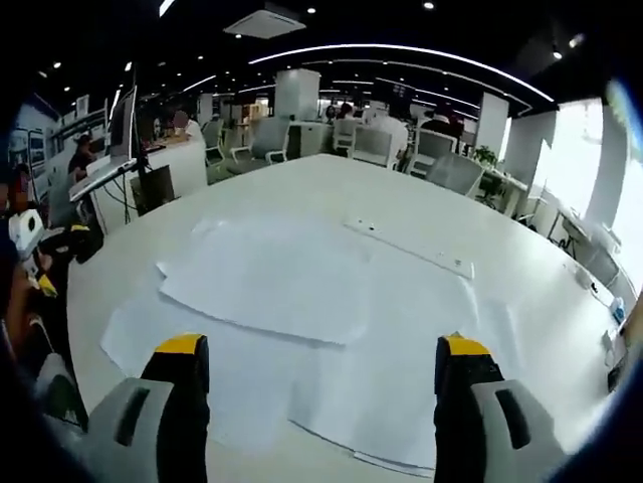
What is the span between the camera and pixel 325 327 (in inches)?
9.50

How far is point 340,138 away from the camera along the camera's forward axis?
3.208 m

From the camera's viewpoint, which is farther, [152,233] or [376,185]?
[376,185]

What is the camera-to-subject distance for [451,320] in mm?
250

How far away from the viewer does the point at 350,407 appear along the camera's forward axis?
6.35 inches

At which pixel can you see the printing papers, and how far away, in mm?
(301,292), 286 mm

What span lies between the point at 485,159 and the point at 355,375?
11.553 ft

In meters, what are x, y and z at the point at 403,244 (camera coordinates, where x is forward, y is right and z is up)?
(0.402, 0.163, 0.001)

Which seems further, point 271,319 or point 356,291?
point 356,291

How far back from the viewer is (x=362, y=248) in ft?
1.252

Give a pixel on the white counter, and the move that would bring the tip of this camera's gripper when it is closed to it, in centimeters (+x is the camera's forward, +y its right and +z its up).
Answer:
(332, 181), offset (55.1, 2.3, 26.4)

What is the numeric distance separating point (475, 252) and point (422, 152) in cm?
195.5

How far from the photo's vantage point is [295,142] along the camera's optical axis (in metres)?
3.421

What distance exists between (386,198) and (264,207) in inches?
13.60

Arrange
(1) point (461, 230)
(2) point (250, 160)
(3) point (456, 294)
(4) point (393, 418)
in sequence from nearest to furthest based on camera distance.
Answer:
(4) point (393, 418)
(3) point (456, 294)
(1) point (461, 230)
(2) point (250, 160)

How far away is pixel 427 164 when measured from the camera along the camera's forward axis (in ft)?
6.374

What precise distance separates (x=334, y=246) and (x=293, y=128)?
3593 mm

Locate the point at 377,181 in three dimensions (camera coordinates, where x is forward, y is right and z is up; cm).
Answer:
(72.2, 20.0, 22.7)

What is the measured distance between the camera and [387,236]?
0.418 m
